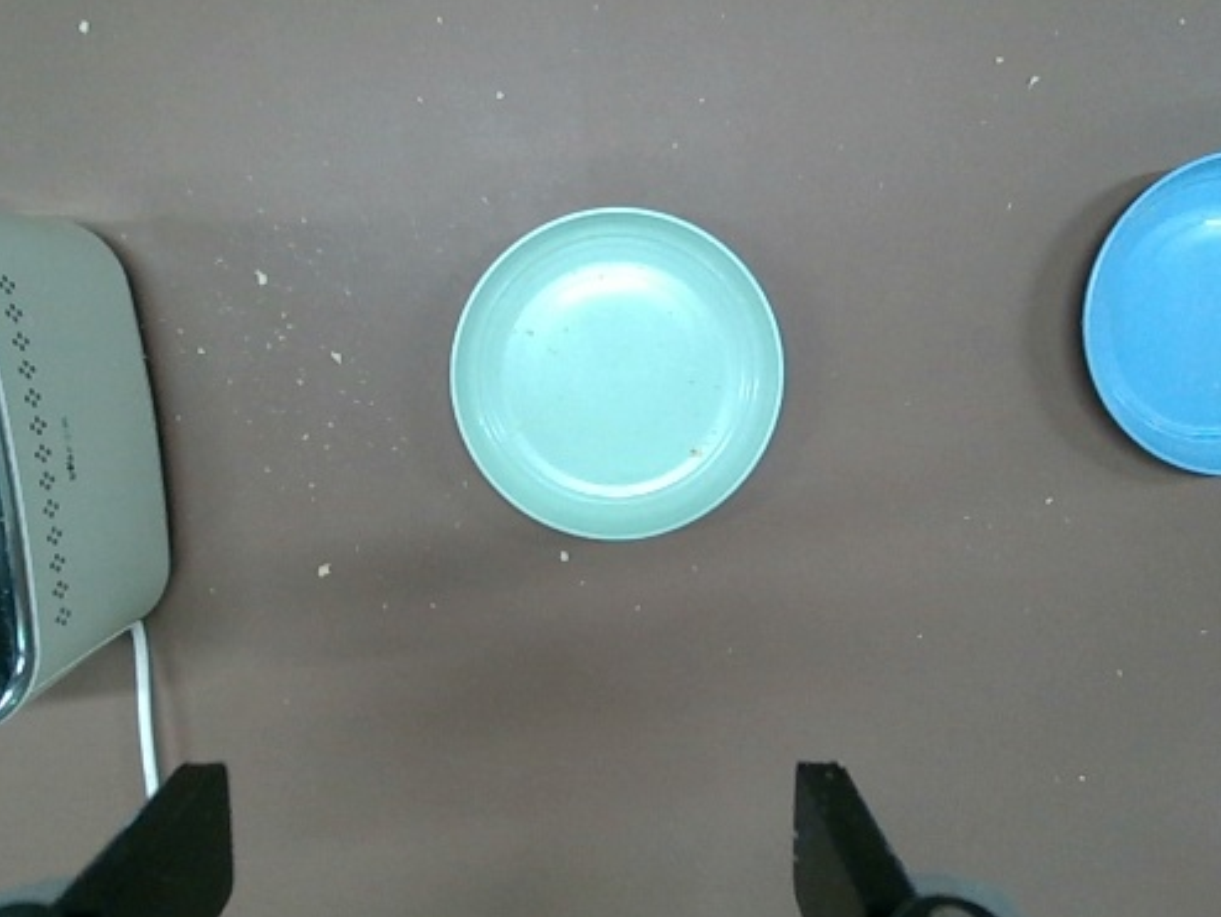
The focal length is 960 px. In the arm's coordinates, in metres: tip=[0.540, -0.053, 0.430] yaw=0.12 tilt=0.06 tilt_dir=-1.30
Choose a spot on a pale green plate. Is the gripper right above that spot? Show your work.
Pale green plate: pixel (619, 374)
Spot straight below the gripper: (554, 422)
Offset right in the picture ≈ 0.041 m
Offset up in the picture ≈ 0.028 m
Picture right, in the arm's axes = (cos(yaw), sin(yaw)) = (cos(0.12), sin(0.12)) = (0.993, 0.120)
Picture up, in the arm's axes = (-sin(yaw), cos(yaw)) = (-0.120, 0.993)
Move = offset right × picture right + offset up × picture up = 0.041 × (0.993, 0.120) + 0.028 × (-0.120, 0.993) = (0.037, 0.033) m
Goal = tip + move = (0.540, -0.053) + (0.037, 0.033) = (0.577, -0.020) m
Length of the move = √(0.037² + 0.033²) = 0.050 m
Lined up (within 0.02 m)? 0.050 ≥ 0.02, so no
